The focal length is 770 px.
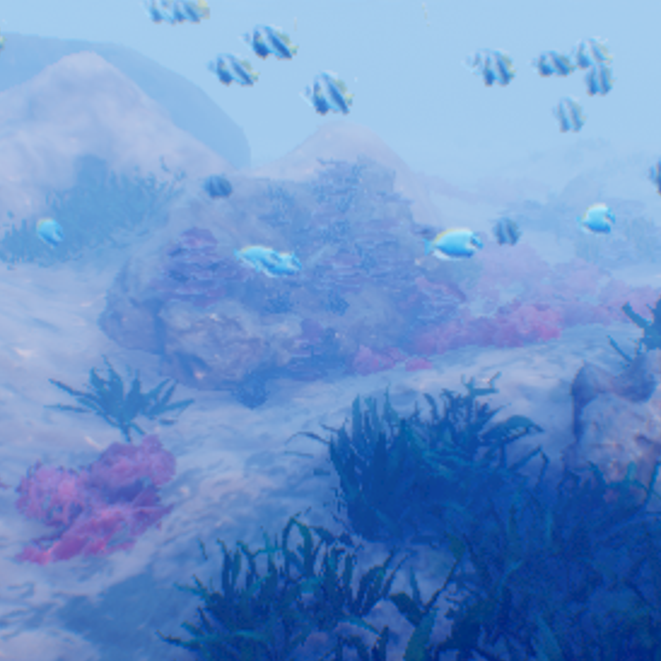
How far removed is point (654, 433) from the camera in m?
8.93

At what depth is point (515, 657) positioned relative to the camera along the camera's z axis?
6.80 metres

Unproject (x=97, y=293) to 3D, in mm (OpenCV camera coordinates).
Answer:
(-5050, -799, 16724)

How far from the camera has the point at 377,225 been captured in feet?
56.8

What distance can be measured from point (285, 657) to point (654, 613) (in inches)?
142

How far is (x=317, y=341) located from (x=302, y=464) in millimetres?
4729

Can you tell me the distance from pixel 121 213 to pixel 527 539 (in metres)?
14.1

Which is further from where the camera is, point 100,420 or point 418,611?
point 100,420

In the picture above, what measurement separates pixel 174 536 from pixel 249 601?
69.5 inches

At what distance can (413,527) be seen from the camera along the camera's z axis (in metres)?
8.53

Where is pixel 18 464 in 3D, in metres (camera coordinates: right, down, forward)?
(-4.43, 1.90, 10.90)

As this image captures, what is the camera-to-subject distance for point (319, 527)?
27.5ft

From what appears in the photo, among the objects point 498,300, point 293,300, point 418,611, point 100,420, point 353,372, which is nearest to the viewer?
point 418,611

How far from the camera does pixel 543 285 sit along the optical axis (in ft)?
66.7

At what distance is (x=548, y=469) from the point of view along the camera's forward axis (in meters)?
9.68

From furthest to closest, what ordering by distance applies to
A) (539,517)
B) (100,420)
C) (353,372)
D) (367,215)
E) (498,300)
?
(498,300)
(367,215)
(353,372)
(100,420)
(539,517)

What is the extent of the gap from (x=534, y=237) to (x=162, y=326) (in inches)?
668

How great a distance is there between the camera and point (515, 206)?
28.9m

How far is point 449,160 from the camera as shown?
5145cm

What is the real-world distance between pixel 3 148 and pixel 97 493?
12.4 meters

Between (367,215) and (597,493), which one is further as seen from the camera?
(367,215)

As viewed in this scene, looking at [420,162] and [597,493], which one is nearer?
[597,493]

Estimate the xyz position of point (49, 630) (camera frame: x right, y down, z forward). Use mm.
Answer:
(-2817, 3015, 7704)
